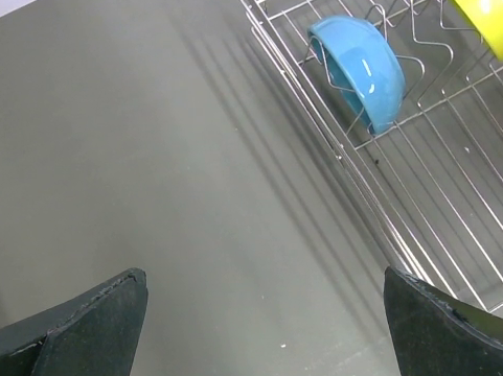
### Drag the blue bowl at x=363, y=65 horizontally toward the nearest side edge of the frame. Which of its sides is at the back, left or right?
left

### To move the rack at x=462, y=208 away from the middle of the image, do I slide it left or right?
right

